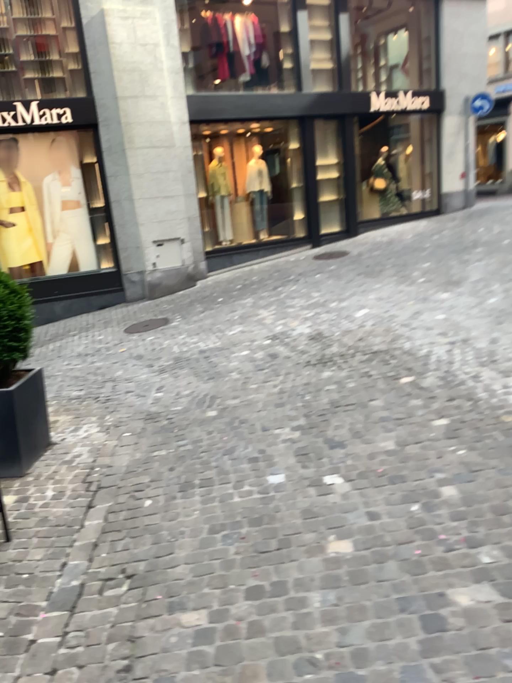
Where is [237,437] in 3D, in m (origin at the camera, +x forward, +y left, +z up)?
(3.84, 0.12, -0.71)

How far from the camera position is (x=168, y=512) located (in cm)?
303

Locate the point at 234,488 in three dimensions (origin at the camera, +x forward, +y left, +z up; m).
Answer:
(3.16, 0.11, -0.86)

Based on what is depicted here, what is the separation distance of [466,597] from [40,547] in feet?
6.66

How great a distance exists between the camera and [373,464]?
3121 mm

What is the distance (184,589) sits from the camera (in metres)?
2.38

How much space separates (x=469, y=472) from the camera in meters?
2.85

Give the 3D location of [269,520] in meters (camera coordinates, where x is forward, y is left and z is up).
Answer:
(2.77, -0.07, -0.91)

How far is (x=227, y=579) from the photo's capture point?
2.38m

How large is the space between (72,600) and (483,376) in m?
3.07

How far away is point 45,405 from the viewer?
4859mm

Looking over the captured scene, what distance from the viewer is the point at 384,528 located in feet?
8.29

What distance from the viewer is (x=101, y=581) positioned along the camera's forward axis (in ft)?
8.31

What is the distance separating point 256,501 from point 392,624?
111cm

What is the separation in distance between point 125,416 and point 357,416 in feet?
6.42

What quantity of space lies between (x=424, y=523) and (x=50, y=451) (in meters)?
2.69

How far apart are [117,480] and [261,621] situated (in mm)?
1679

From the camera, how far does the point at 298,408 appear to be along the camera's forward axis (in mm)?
4141
